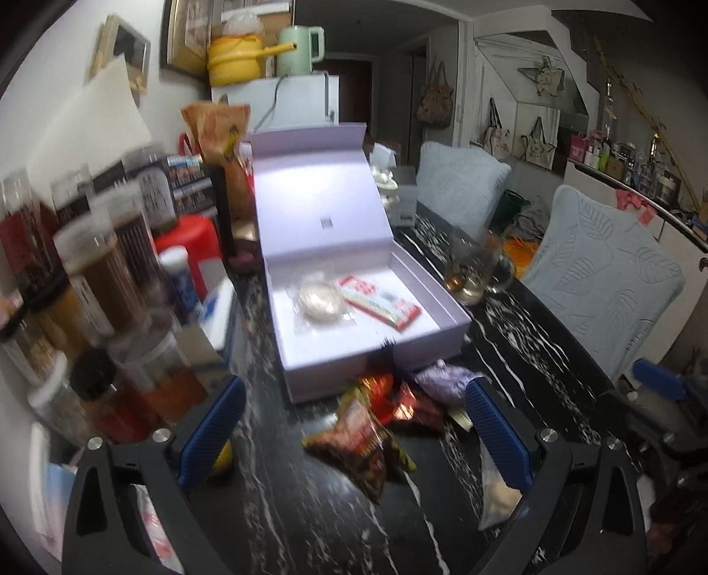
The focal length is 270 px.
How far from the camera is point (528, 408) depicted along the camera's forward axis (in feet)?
0.861

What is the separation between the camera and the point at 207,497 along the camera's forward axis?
18.1 cm

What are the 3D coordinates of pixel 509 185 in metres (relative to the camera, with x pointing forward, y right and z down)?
(2.057, 1.447, -1.049)

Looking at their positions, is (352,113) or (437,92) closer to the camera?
(437,92)

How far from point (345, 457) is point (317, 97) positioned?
1.151 m

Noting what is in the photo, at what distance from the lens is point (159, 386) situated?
0.198 m

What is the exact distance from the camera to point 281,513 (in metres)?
0.181

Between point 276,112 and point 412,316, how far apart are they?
3.179 feet

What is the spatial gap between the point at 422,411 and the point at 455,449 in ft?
0.192

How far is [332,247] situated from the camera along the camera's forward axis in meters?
0.437

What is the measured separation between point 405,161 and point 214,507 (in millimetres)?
3521

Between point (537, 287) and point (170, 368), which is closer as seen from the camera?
point (170, 368)

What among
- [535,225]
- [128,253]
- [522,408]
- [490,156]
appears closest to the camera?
[128,253]

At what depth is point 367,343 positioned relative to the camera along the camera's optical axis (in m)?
0.350

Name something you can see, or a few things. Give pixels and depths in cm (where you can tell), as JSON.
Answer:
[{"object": "glass cup", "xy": [469, 274]}, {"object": "purple pouch", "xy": [447, 383], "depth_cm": 24.7}, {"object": "red stool", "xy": [190, 248], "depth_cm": 27.2}, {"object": "brown-red snack bag", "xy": [359, 442], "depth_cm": 19.7}, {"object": "clear-wrapped round pastry", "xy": [319, 301]}, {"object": "red-and-white packet", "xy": [381, 305], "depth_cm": 39.4}]

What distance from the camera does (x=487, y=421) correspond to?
8.5 cm

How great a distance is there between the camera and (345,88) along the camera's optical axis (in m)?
2.996

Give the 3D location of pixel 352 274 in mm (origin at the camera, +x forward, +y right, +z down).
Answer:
(474, 0, -43)
